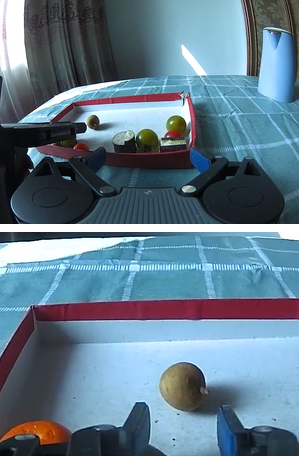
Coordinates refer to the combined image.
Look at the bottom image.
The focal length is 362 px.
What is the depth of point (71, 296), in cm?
37.0
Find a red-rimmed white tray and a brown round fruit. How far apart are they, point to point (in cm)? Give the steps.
Red-rimmed white tray: pixel (209, 309), depth ≈ 28.6 cm
Brown round fruit: pixel (182, 385), depth ≈ 20.6 cm
Difference across the image ≈ 5.1 cm
Depth difference = 28.6 - 20.6 = 8.0 cm
Distance = sqrt(difference across the image^2 + depth difference^2) = sqrt(5.1^2 + 8.0^2) = 9.5 cm
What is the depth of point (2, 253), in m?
0.51
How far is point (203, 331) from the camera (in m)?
0.29
